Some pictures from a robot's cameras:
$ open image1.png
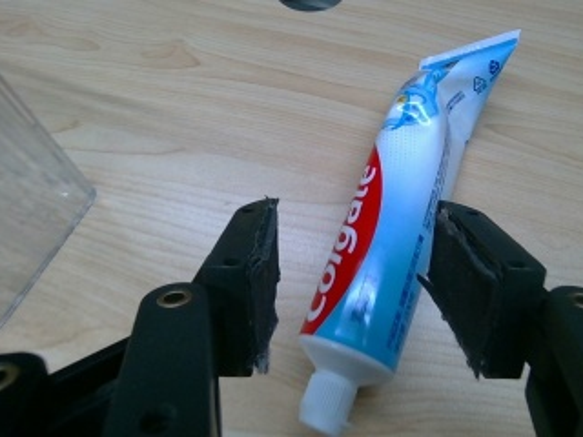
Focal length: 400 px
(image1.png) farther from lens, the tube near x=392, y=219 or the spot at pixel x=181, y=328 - the tube near x=392, y=219
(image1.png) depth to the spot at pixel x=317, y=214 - 7.6 in
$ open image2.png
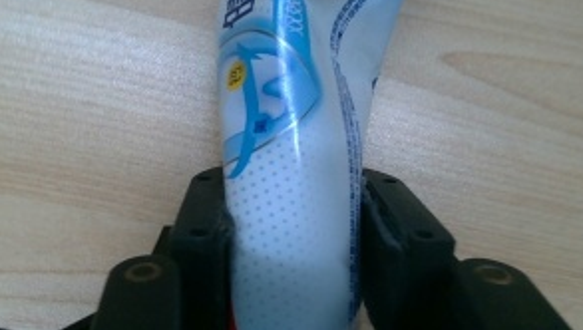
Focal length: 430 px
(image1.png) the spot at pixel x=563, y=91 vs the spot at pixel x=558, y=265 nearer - the spot at pixel x=558, y=265
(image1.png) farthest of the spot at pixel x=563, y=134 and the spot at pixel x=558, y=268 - the spot at pixel x=563, y=134
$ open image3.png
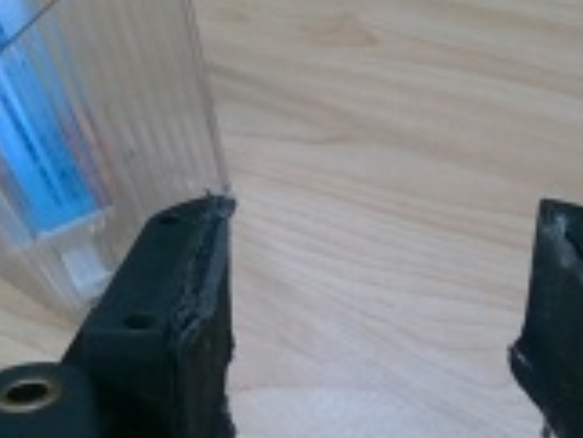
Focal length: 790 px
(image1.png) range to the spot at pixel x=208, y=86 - 9.3 in
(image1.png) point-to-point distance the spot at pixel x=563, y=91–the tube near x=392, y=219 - 6.2 in
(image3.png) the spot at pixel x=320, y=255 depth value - 10.8 in
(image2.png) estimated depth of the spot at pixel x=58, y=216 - 4.1 in
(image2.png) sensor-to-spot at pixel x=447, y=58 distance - 5.1 in
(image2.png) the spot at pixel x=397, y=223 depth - 3.1 in
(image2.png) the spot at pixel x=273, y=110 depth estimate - 3.1 in
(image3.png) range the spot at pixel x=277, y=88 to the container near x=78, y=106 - 5.3 in
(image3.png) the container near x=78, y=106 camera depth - 8.7 in
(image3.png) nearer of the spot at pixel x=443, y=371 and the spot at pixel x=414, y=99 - the spot at pixel x=443, y=371
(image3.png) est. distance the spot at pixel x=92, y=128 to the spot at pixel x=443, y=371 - 5.0 in
